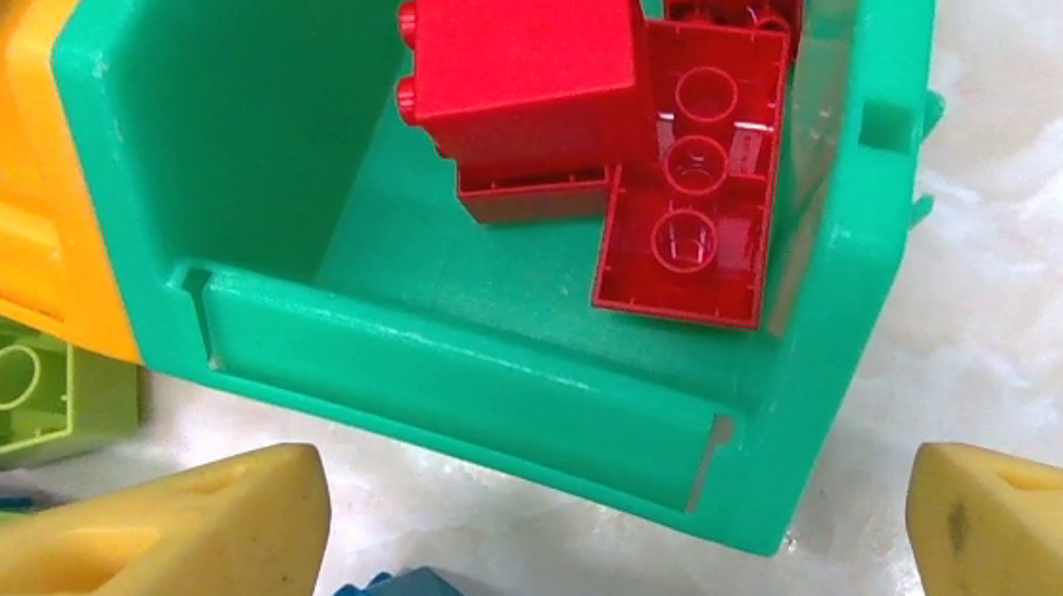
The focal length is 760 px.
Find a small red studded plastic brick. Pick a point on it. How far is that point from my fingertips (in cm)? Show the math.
Where the fingertips would meet: pixel (619, 482), depth: about 9.3 cm
Small red studded plastic brick: pixel (687, 219), depth: about 14.9 cm
Forward = object depth - fingertip depth = 14.9 - 9.3 = 5.6 cm
Right of the fingertips: about 1.4 cm
Down from the fingertips: about -3.1 cm
Straight-line distance = sqrt(forward^2 + right^2 + down^2) = sqrt(5.6^2 + 1.4^2 + (-3.1)^2) = 6.6 cm
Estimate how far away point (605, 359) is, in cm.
16.2
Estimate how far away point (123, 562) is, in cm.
7.0
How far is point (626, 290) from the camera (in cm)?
14.6
